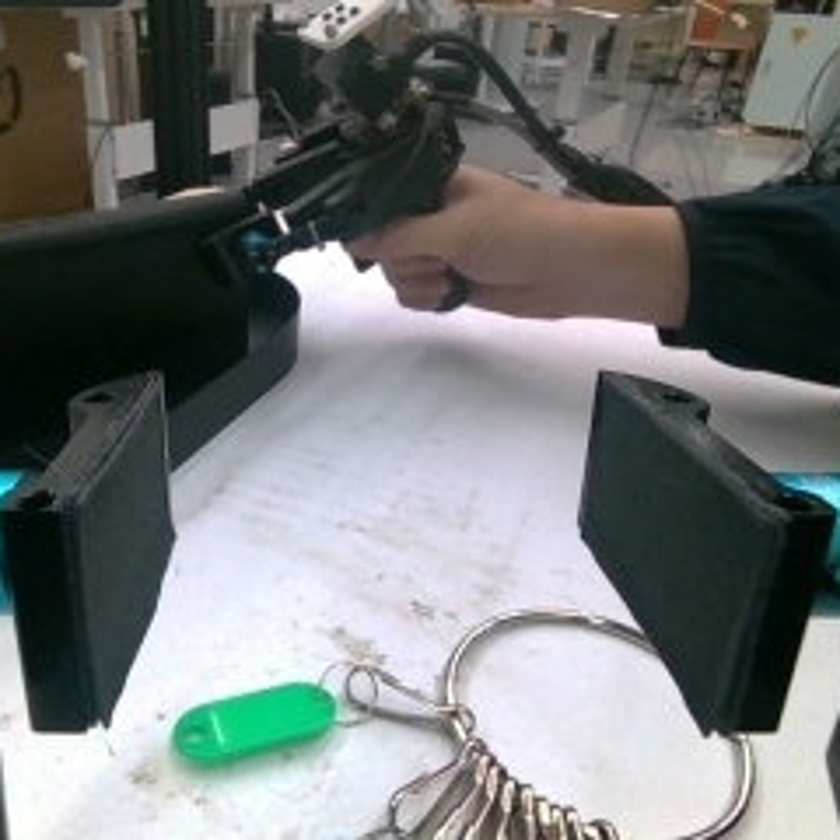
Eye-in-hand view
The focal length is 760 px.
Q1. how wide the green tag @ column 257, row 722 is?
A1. 1.6 cm

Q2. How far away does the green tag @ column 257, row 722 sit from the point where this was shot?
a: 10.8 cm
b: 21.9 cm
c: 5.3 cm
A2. b

